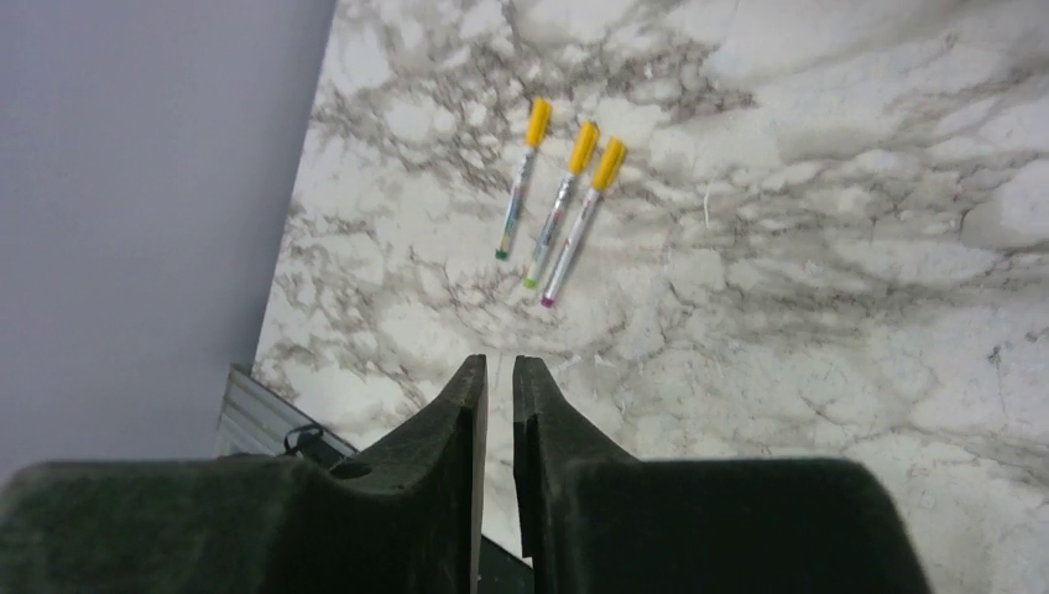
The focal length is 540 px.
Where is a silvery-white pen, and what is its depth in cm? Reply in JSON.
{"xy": [541, 108], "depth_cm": 45.4}
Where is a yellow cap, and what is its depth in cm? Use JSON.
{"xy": [614, 155], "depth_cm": 40.8}
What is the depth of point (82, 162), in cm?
55.0
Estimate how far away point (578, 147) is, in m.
0.427
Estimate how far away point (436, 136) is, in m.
0.539
